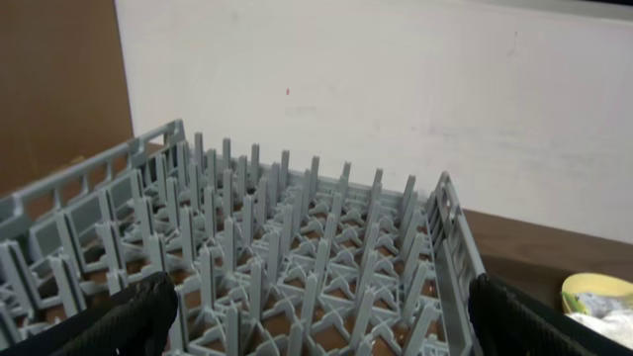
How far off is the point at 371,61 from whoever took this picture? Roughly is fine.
about 56 centimeters
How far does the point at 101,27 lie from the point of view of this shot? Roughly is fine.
about 58 centimeters
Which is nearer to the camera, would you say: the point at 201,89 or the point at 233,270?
the point at 233,270
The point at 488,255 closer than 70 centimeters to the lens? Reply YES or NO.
YES
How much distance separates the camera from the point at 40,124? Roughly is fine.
about 51 centimeters
